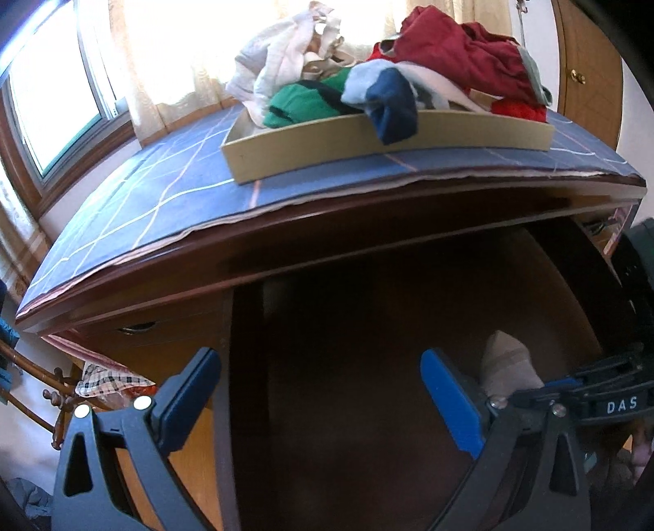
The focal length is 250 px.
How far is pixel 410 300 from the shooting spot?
0.252 m

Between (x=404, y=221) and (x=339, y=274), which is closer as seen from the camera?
(x=404, y=221)

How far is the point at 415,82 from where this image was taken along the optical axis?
0.460ft

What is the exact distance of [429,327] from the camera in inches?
8.98

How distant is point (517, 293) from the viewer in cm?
23.0

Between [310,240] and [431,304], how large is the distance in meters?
0.163

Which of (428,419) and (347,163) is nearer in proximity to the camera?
(347,163)

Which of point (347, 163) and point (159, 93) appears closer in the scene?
point (347, 163)

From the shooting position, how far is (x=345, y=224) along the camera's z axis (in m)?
0.138

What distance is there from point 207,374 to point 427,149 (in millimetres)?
193

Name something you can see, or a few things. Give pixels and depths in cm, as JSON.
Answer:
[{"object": "shallow cardboard tray", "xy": [368, 151], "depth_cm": 15.2}, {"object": "blue checked cloth", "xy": [163, 204], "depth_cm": 16.9}, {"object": "open drawer", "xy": [368, 318], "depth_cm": 24.7}]

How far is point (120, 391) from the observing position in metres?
0.683

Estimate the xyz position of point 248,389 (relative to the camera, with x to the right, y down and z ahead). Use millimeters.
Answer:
(-54, 84, 173)

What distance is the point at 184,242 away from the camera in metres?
0.132

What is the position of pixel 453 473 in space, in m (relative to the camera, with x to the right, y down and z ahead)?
(0.109, 0.159, 0.137)

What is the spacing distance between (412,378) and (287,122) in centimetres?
23.9

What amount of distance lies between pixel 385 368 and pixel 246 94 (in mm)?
340

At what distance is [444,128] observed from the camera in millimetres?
139
